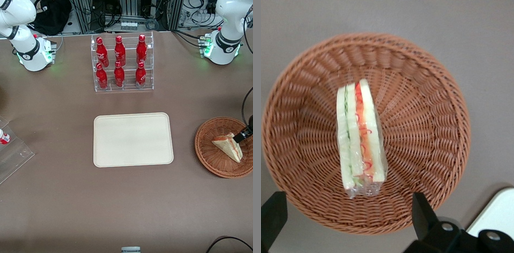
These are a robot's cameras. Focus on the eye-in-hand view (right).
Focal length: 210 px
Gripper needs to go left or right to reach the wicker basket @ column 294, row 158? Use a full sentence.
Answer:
To bring the tool in line with the wicker basket @ column 294, row 158, nudge it left.
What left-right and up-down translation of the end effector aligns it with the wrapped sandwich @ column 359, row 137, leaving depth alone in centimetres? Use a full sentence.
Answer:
Aligning the claw with the wrapped sandwich @ column 359, row 137 in the gripper's own frame takes 0.4cm to the right and 2.6cm up.
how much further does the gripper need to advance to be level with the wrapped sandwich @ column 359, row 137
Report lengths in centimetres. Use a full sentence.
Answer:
The forward distance from the fingertips along the gripper's axis to the wrapped sandwich @ column 359, row 137 is 9.0cm.
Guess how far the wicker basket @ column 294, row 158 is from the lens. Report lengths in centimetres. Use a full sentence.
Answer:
The distance from the camera to the wicker basket @ column 294, row 158 is 34.1cm.
